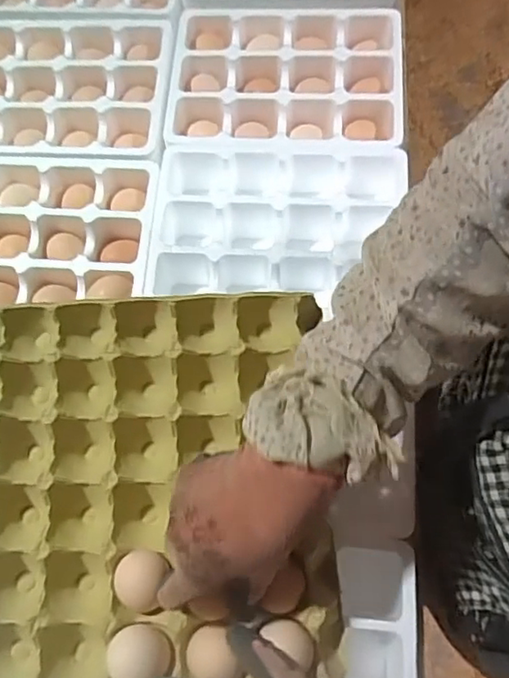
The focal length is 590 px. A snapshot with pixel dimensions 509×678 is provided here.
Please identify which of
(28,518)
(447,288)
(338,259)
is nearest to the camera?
(447,288)

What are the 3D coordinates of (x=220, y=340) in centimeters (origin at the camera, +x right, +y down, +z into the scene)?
(-2.9, 0.2, 48.9)

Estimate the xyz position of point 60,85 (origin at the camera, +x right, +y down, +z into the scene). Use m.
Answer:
(-0.226, -0.294, 0.681)

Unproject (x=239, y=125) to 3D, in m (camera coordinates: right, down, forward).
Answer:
(-0.017, -0.235, 0.657)

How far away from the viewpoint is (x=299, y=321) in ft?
1.603

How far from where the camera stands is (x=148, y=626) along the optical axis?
16.39 inches

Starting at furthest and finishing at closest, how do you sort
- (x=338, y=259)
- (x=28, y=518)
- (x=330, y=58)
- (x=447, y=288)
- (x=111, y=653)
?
(x=330, y=58)
(x=338, y=259)
(x=28, y=518)
(x=111, y=653)
(x=447, y=288)

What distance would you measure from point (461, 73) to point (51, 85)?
1686 mm

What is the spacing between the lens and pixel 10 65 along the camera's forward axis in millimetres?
674

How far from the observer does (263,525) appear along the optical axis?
0.340m

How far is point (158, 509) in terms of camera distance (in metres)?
0.472

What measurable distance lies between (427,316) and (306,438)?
9.6 cm

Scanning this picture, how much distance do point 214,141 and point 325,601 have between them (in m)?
0.449

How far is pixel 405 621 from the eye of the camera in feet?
1.437

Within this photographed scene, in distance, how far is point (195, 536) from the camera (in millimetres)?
347

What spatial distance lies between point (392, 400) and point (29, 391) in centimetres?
31.2

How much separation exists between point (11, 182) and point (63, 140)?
8.3 centimetres

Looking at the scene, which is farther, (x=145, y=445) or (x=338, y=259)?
(x=338, y=259)

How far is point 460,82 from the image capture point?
6.504 ft

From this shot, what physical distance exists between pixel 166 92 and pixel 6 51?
21.6 centimetres

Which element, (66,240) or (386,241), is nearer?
(386,241)

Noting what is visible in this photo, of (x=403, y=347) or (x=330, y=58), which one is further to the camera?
(x=330, y=58)

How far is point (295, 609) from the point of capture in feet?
1.356
